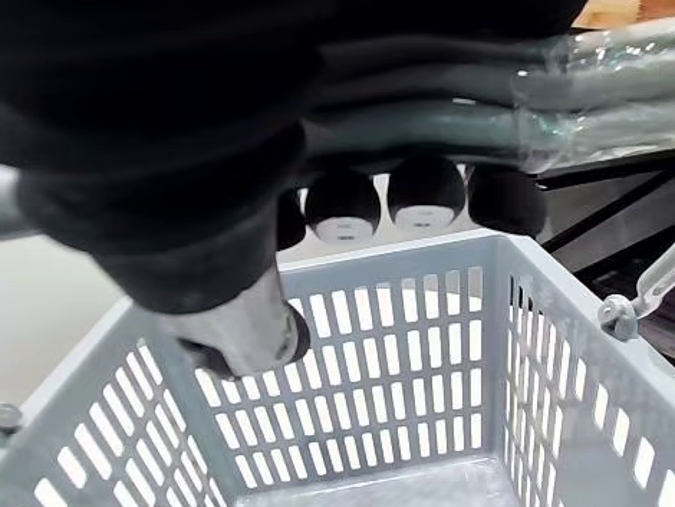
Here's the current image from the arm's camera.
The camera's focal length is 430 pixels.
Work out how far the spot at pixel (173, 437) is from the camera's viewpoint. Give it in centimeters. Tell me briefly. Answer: About 26.2 cm from the camera.
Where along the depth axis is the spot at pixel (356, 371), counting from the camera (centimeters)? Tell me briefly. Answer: Roughly 29.6 cm from the viewpoint.
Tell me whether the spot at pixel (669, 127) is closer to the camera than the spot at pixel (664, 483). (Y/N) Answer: Y.
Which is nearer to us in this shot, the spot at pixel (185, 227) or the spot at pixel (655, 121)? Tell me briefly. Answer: The closer one is the spot at pixel (185, 227).
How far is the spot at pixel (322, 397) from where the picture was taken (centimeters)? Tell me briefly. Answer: About 30.3 cm.
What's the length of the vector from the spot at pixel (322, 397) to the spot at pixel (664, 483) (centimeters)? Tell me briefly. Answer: Looks like 20.8 cm.
